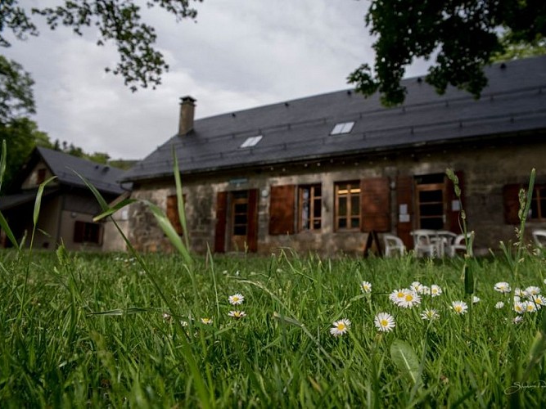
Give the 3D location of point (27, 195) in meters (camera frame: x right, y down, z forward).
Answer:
(-14.26, -0.50, 22.80)

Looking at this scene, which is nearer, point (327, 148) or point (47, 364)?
point (47, 364)

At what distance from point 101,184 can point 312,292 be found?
83.4 feet

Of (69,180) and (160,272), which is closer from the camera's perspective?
(160,272)

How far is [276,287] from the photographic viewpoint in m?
1.72

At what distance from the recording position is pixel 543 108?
1068 cm

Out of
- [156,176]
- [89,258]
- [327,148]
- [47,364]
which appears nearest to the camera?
[47,364]

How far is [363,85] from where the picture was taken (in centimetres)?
792

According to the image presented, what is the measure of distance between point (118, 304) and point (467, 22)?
787cm

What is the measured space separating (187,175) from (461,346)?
15.1 metres

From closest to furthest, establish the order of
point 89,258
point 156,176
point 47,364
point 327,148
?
point 47,364 < point 89,258 < point 327,148 < point 156,176

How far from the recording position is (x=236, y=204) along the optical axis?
1469 cm

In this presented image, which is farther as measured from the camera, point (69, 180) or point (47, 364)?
point (69, 180)

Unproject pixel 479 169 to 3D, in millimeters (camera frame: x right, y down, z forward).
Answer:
(5780, -976, 10535)

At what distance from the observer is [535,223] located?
9.76m

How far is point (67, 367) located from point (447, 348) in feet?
3.32

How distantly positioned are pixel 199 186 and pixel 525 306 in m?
14.6

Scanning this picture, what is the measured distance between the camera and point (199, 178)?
15411 mm

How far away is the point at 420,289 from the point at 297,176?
12016mm

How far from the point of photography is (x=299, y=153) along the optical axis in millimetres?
13506

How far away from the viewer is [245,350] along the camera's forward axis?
1148 mm

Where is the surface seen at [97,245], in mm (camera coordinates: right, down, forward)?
(-10614, 2506, 23644)

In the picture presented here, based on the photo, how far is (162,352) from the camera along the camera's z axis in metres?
0.98
